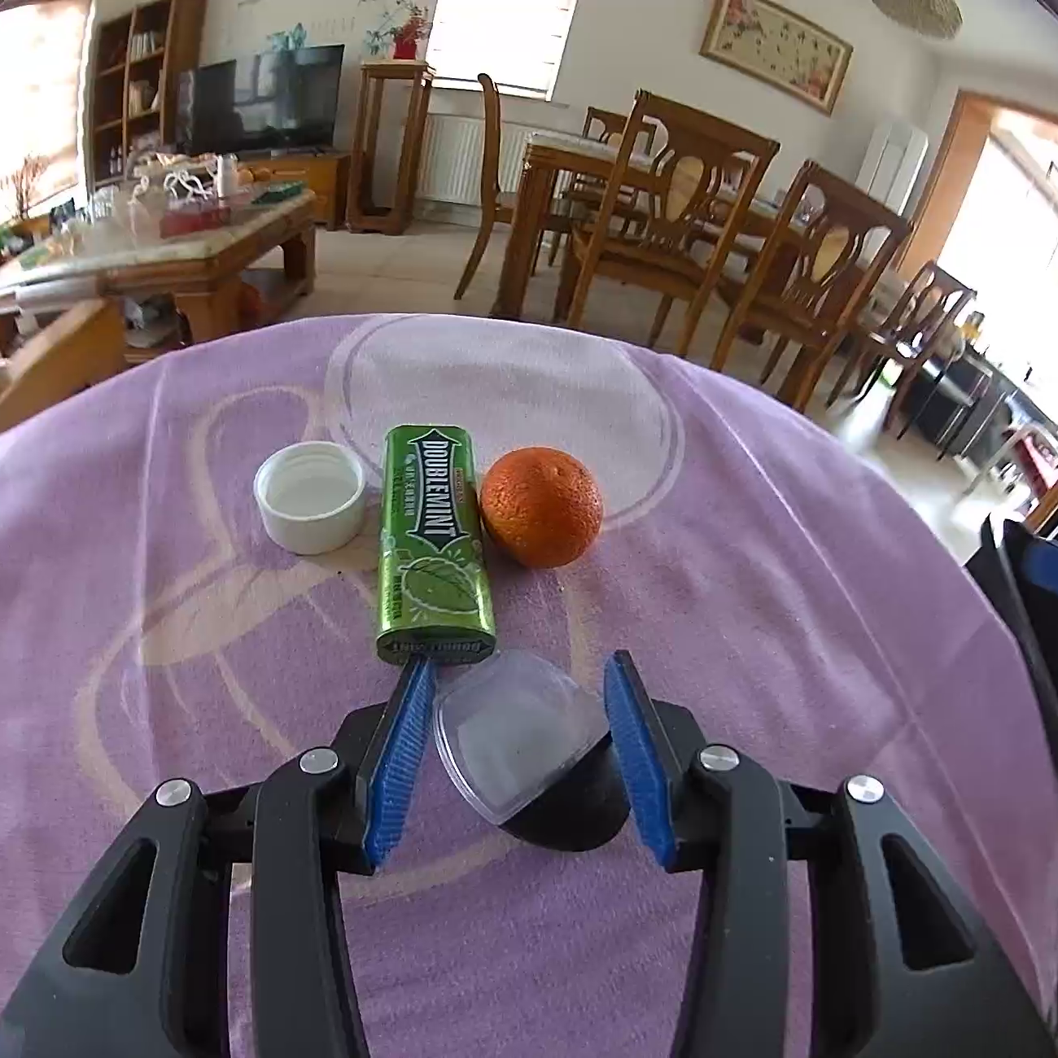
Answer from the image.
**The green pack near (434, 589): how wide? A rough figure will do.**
~27 mm.

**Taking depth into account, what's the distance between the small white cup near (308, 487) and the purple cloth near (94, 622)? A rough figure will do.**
~85 mm.

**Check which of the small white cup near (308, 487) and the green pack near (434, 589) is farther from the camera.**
The small white cup.

